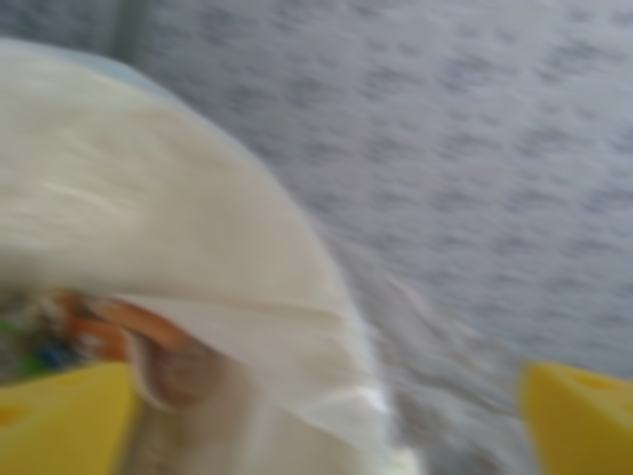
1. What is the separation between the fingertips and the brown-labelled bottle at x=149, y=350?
178 mm.
